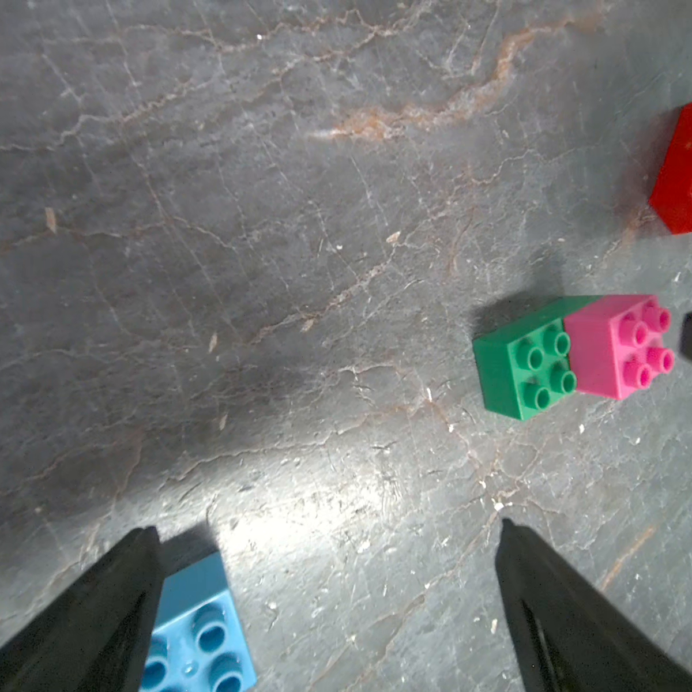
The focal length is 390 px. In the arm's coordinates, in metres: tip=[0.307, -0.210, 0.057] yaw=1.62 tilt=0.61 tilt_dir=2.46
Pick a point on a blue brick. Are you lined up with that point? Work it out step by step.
Blue brick: pixel (199, 659)
Where the gripper would land, going straight down: (270, 489)
Offset right in the picture ≈ -0.027 m
Offset up in the picture ≈ -0.035 m
Picture right, in the arm's axes = (cos(yaw), sin(yaw)) = (cos(1.62), sin(1.62)) = (-0.049, 0.999)
Picture up, in the arm's axes = (-sin(yaw), cos(yaw)) = (-0.999, -0.049)
Move = offset right × picture right + offset up × picture up = -0.027 × (-0.049, 0.999) + (-0.035) × (-0.999, -0.049) = (0.036, -0.025) m
Goal = tip + move = (0.307, -0.210) + (0.036, -0.025) = (0.343, -0.235) m
Length of the move = √(0.036² + (-0.025)²) = 0.044 m
Lined up (within 0.02 m)? 0.044 ≥ 0.02, so no
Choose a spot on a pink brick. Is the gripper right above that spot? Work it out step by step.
Pink brick: pixel (619, 354)
Where the gripper would land, going straight down: (270, 489)
Offset right in the picture ≈ 0.127 m
Offset up in the picture ≈ 0.042 m
Picture right, in the arm's axes = (cos(yaw), sin(yaw)) = (cos(1.62), sin(1.62)) = (-0.049, 0.999)
Picture up, in the arm's axes = (-sin(yaw), cos(yaw)) = (-0.999, -0.049)
Move = offset right × picture right + offset up × picture up = 0.127 × (-0.049, 0.999) + 0.042 × (-0.999, -0.049) = (-0.048, 0.125) m
Goal = tip + move = (0.307, -0.210) + (-0.048, 0.125) = (0.259, -0.085) m
Length of the move = √((-0.048)² + 0.125²) = 0.134 m
Lined up (within 0.02 m)? 0.134 ≥ 0.02, so no
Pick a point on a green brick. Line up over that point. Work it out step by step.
Green brick: pixel (526, 378)
Where the gripper would land, going straight down: (270, 489)
Offset right in the picture ≈ 0.100 m
Offset up in the picture ≈ 0.033 m
Picture right, in the arm's axes = (cos(yaw), sin(yaw)) = (cos(1.62), sin(1.62)) = (-0.049, 0.999)
Picture up, in the arm's axes = (-sin(yaw), cos(yaw)) = (-0.999, -0.049)
Move = offset right × picture right + offset up × picture up = 0.100 × (-0.049, 0.999) + 0.033 × (-0.999, -0.049) = (-0.038, 0.098) m
Goal = tip + move = (0.307, -0.210) + (-0.038, 0.098) = (0.269, -0.112) m
Length of the move = √((-0.038)² + 0.098²) = 0.105 m
Lined up before the move (within 0.02 m)? 0.105 ≥ 0.02, so no
